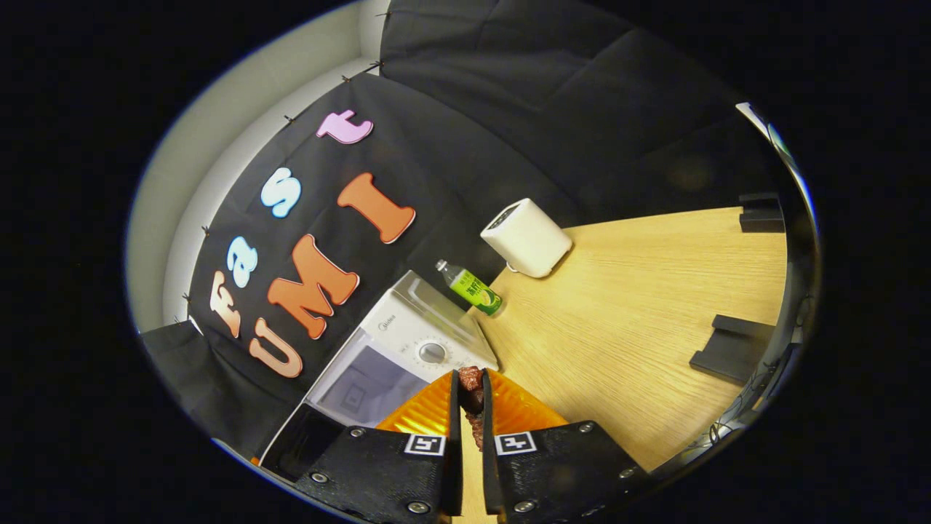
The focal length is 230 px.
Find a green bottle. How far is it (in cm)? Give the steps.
Position in the image: (473, 287)
Endpoints: (436, 262), (498, 309)
Span in pixels = √((498 - 436)² + (309 - 262)²) = 78 px
Real span ≈ 19.3 cm
Depth = focal length × real span / span in pixels = 230 × 19.3 / 78 = 56.9 cm
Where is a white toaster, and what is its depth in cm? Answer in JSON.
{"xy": [525, 238], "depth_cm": 45.3}
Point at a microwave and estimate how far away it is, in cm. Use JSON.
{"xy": [414, 349], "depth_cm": 32.1}
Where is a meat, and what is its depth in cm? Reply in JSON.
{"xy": [471, 383], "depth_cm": 11.5}
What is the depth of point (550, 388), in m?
0.246
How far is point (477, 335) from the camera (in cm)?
45.1
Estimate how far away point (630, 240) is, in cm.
31.6
